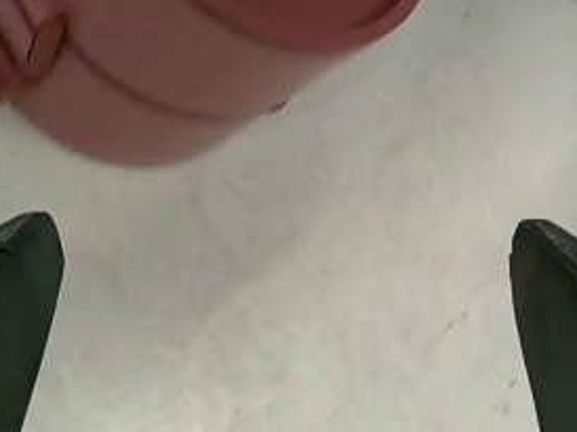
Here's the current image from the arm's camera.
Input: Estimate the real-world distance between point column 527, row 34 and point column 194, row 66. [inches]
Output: approximately 14.0 in
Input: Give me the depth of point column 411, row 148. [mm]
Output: approximately 478 mm
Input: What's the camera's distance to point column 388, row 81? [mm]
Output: approximately 483 mm
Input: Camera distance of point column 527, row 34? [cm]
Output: approximately 57.1 cm
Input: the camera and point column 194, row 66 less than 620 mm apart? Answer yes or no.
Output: yes
